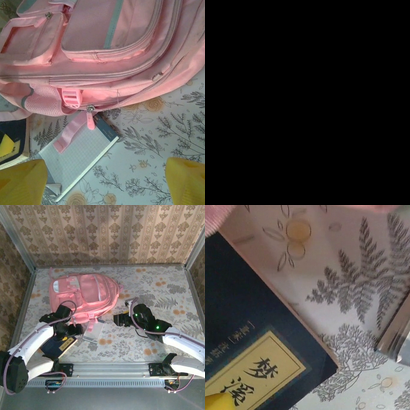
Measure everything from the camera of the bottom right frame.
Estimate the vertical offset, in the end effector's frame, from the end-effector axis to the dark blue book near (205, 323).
Up by 2.0cm.

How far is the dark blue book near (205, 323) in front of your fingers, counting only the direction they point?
3.1cm.

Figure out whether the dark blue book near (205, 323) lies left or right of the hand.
Left.

